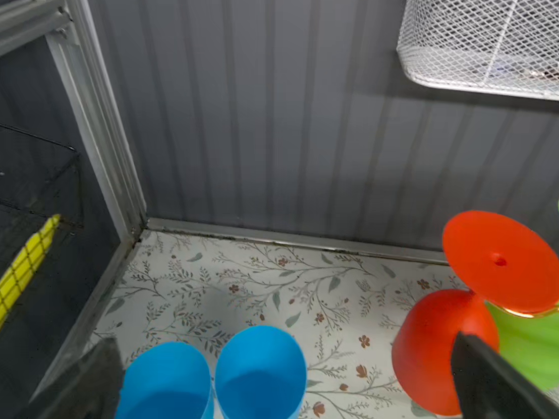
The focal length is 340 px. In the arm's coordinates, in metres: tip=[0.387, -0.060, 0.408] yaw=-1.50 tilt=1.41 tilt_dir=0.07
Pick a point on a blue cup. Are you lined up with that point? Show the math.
Blue cup: at (161, 376)
Spot straight below the gripper: below the picture
Error right in the picture ~ -0.110 m
Error up in the picture ~ 0.106 m
Picture right, in the arm's axes = (cos(yaw), sin(yaw)) = (cos(-1.50), sin(-1.50)) = (0.071, -0.997)
Picture up, in the arm's axes = (-sin(yaw), cos(yaw)) = (0.997, 0.071)
Move = error right * picture right + error up * picture up = -0.110 * (0.071, -0.997) + 0.106 * (0.997, 0.071) = (0.098, 0.117) m
Target = tip + move = (0.387, -0.060) + (0.098, 0.117) = (0.485, 0.057) m
Length of the move = sqrt(0.098**2 + 0.117**2) = 0.153 m
Lined up (within 0.02 m)? 0.153 >= 0.02, so no
